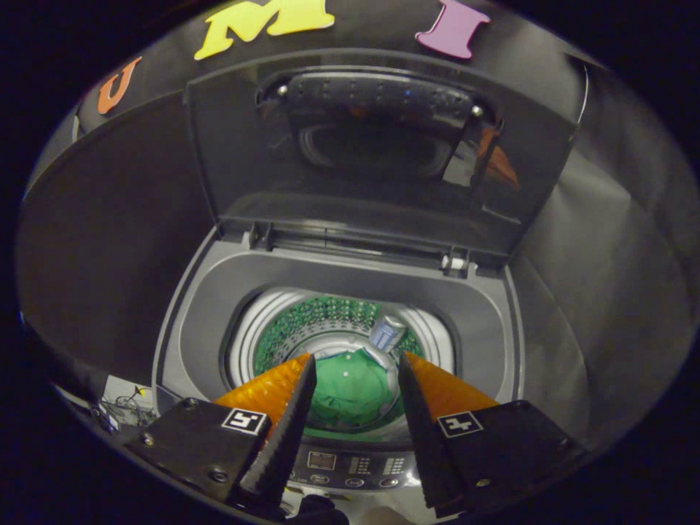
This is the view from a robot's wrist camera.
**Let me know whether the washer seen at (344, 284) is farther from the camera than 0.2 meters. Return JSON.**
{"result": true}

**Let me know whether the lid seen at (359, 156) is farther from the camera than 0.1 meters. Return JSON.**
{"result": true}

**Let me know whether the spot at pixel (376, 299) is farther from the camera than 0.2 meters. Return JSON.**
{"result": true}

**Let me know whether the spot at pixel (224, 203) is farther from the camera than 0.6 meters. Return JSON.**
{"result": false}

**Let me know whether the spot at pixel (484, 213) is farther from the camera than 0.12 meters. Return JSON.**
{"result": true}

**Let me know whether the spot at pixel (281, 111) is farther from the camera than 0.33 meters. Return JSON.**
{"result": false}

